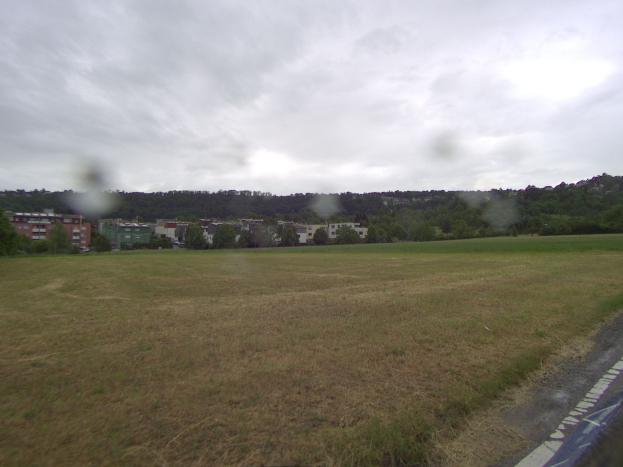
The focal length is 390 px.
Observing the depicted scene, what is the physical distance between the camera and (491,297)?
922cm

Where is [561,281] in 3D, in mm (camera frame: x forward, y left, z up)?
(12549, -7695, -1415)

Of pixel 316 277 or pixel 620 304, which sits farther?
pixel 316 277

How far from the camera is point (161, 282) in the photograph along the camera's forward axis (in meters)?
12.7

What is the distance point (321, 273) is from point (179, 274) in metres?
5.71

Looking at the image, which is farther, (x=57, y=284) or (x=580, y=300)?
(x=57, y=284)

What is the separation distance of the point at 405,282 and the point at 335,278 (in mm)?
2503

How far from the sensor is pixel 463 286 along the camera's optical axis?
11.0 metres

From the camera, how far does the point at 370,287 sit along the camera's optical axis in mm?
10693

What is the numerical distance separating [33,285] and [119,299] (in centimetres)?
522

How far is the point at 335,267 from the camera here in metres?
19.3

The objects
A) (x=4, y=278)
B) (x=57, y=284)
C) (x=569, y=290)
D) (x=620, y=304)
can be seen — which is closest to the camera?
(x=620, y=304)

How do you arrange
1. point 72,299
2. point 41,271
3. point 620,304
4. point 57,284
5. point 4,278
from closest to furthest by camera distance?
point 620,304 < point 72,299 < point 57,284 < point 4,278 < point 41,271

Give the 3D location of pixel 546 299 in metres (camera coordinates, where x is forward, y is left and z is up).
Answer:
(9.13, -5.29, -1.44)

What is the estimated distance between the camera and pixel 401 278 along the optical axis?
13388 mm

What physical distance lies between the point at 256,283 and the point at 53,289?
6.15 meters

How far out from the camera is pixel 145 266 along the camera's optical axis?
21146mm

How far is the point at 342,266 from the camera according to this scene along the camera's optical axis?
65.0 feet

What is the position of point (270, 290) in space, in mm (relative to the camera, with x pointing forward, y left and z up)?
(10287, 1111, -1467)

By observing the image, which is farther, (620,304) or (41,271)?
(41,271)

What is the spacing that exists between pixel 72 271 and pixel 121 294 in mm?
9138

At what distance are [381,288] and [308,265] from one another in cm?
1088

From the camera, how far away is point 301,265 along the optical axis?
70.0 feet
